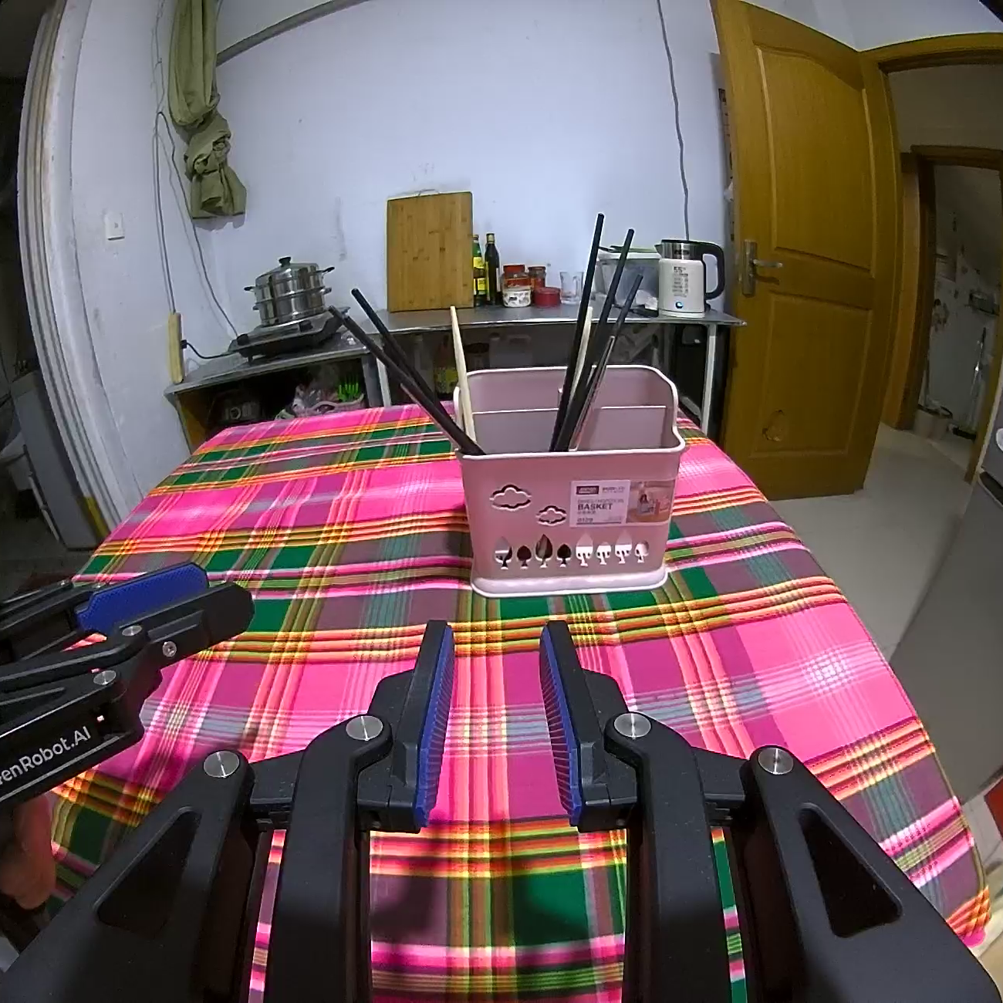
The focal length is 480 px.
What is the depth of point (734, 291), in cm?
127.1
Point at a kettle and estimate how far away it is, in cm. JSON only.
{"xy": [681, 259], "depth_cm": 115.7}
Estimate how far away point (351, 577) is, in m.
0.37
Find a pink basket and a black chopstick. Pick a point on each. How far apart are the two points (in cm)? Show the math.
Pink basket: at (582, 520), depth: about 31.0 cm
Black chopstick: at (437, 409), depth: about 27.8 cm
Difference across the image: about 11.4 cm
Depth difference = 31.0 - 27.8 = 3.2 cm
Total distance = sqrt(difference across the image^2 + depth difference^2) = sqrt(11.4^2 + 3.2^2) = 11.8 cm
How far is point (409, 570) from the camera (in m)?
0.37
